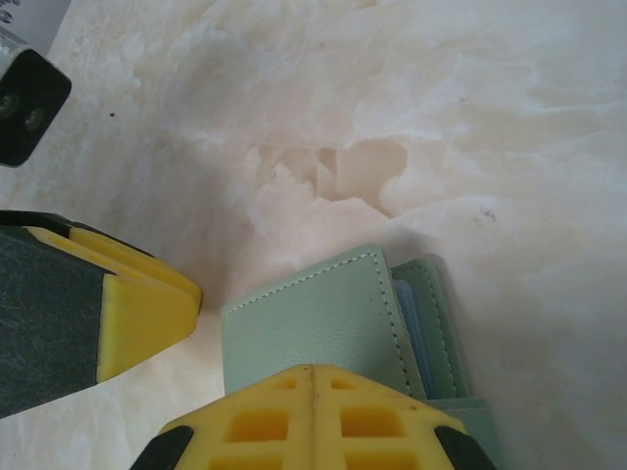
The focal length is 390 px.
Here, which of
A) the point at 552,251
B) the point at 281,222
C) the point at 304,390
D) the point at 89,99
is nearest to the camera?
the point at 304,390

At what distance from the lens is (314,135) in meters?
0.16

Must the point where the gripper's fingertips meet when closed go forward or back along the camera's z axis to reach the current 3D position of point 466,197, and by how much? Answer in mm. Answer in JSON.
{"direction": "forward", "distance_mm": 22}

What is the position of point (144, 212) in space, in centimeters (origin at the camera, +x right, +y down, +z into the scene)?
(-10.0, -1.6, 22.8)

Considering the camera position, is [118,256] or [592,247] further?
[118,256]

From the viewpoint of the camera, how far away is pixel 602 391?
86 millimetres

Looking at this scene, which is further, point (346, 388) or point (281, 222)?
point (281, 222)

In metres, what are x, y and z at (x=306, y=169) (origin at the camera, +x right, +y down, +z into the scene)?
(-0.003, -0.028, 0.158)

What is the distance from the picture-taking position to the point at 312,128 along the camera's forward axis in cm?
16.2

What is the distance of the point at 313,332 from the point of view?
11.5 cm

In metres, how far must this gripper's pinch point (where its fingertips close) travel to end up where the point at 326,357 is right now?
0.02

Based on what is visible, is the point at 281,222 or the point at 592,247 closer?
the point at 592,247

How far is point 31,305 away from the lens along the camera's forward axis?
11.5 centimetres

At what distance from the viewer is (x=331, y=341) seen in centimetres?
11.1

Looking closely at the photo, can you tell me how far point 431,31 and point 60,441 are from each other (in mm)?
278

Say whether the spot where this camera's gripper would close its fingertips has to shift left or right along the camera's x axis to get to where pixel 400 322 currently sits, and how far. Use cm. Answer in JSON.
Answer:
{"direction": "right", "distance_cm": 2.2}

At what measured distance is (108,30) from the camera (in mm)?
356

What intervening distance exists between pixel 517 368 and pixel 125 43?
1.195 feet

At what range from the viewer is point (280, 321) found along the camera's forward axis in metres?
0.12

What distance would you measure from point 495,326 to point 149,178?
0.682 feet

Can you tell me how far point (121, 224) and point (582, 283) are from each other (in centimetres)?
23.8

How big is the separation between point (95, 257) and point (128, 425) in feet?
0.33

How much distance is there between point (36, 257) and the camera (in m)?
0.11

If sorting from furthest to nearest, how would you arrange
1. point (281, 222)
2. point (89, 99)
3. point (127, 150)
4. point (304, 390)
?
point (89, 99) > point (127, 150) > point (281, 222) > point (304, 390)

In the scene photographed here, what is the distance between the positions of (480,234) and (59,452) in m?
0.25

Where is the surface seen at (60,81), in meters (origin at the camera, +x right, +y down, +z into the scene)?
(-0.102, -0.063, 0.153)

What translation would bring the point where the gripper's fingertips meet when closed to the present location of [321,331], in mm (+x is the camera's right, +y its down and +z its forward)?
(2, -8, 20)
